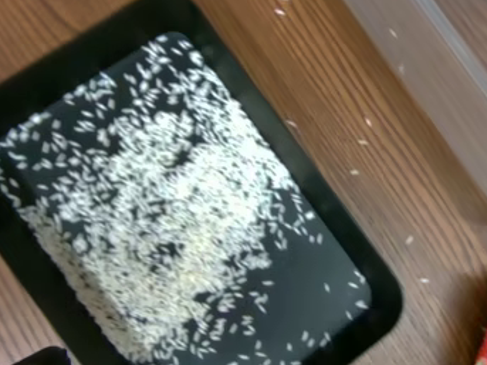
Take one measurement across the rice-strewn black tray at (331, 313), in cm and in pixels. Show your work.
Real span ≈ 19.7 cm
Edges: (48, 317), (292, 139)
Apparent span = √((292 - 48)² + (317 - 139)²) = 302 px
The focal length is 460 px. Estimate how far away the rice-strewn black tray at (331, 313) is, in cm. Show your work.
Depth = focal length · real span / apparent span = 460 · 19.7 / 302 = 30.0 cm
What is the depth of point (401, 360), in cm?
33.6
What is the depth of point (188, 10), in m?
0.31
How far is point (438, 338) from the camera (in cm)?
34.0
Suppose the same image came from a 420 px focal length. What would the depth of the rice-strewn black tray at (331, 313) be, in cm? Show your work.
Depth = focal length · real span / apparent span = 420 · 19.7 / 302 = 27.4 cm
